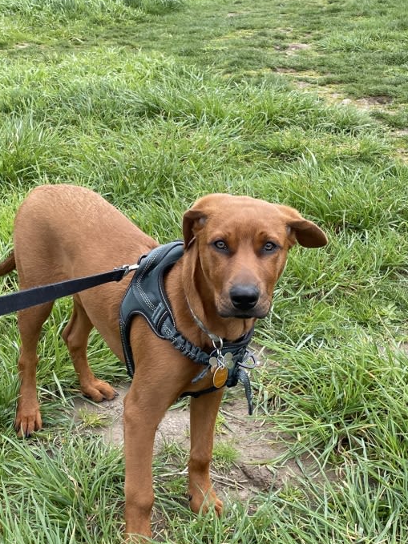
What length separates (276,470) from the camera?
8.55 ft

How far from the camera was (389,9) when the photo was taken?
477 inches

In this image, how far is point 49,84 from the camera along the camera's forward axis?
21.1 feet

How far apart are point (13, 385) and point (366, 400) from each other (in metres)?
1.67

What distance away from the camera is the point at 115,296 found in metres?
2.41

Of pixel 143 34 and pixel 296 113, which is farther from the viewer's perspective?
pixel 143 34

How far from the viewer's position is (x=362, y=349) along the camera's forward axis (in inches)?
116

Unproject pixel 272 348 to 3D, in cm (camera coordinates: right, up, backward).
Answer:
(37, -41, -322)

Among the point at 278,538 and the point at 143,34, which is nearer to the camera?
the point at 278,538

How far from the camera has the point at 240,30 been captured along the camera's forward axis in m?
11.0

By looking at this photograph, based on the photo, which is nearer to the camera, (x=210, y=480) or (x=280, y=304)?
(x=210, y=480)

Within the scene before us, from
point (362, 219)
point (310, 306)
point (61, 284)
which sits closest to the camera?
point (61, 284)

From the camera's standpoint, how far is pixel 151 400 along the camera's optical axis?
209 centimetres

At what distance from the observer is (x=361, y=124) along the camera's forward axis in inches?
237

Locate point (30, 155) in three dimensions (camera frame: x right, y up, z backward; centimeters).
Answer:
(-140, 94, -487)

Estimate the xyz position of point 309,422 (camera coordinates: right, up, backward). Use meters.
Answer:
(0.49, -0.70, -2.78)

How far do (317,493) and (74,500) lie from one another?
0.97 m

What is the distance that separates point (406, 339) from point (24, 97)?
4.50 m

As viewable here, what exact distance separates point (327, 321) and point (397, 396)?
30.7 inches

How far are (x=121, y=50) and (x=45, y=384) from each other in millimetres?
6872

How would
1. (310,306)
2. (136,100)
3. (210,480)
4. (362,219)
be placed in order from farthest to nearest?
1. (136,100)
2. (362,219)
3. (310,306)
4. (210,480)

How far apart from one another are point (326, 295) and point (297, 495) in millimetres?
1488

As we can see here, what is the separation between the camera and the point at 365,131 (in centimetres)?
591
